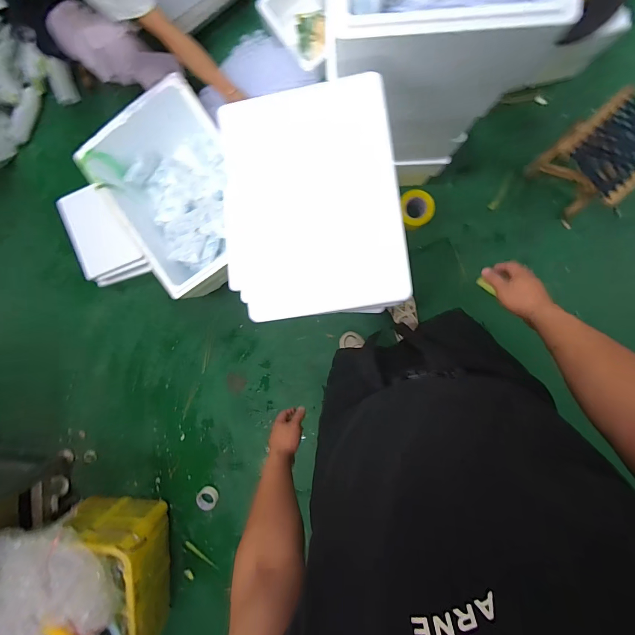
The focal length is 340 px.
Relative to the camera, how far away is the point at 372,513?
0.323 m

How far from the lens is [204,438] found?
4.965ft

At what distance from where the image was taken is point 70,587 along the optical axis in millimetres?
1121

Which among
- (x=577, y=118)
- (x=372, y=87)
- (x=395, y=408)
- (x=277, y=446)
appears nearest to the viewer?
(x=395, y=408)

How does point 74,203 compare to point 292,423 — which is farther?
point 74,203

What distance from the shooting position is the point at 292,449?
2.128ft

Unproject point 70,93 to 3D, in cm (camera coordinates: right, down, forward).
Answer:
(-102.8, -93.2, 141.0)

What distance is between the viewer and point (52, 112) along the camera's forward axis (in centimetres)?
145.9

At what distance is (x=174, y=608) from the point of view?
1.531 metres

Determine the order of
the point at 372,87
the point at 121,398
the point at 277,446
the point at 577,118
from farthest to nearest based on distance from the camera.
the point at 121,398 → the point at 577,118 → the point at 277,446 → the point at 372,87

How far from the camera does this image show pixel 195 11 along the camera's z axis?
1.153 meters

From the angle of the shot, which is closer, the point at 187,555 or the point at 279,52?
the point at 279,52

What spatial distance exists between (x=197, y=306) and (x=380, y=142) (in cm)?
115.8

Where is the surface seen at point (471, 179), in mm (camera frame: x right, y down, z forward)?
(605, -540, 1327)

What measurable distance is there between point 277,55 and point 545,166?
3.563ft

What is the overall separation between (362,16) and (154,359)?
1428 millimetres

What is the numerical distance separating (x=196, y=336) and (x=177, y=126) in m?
0.840

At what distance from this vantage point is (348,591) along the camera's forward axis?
0.973 ft

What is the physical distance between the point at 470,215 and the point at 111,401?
5.741 ft

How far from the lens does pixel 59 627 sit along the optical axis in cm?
109.7

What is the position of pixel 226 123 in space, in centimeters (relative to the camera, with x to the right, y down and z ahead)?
(-14.6, -31.1, 54.1)

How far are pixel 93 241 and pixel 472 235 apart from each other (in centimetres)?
154.2

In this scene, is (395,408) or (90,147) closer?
(395,408)
